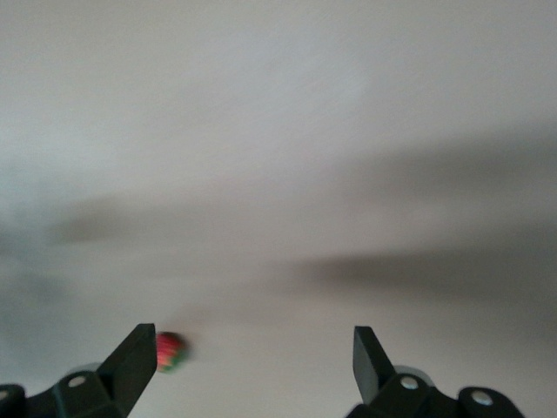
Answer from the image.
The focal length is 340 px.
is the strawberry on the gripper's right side no
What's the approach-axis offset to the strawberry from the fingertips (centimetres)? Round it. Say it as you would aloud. fifteen centimetres
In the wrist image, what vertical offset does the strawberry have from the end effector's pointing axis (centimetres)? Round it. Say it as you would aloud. down nine centimetres
